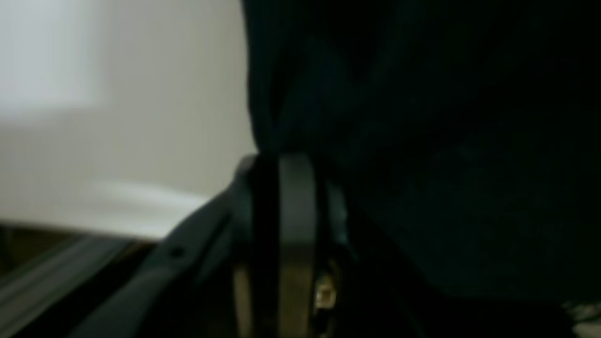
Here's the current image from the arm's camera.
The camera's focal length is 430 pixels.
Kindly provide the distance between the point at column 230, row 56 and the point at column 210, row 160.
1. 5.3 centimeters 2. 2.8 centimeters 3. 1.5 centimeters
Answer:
1
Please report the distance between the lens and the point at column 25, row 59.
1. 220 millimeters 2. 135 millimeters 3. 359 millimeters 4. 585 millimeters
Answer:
1
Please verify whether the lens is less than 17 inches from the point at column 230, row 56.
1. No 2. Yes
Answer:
2
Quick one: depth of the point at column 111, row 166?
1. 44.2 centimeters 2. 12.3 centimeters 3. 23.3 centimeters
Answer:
3
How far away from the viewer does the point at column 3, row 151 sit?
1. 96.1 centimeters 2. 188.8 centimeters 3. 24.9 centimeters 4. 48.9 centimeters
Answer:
3
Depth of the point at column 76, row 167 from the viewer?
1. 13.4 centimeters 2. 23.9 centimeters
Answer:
2
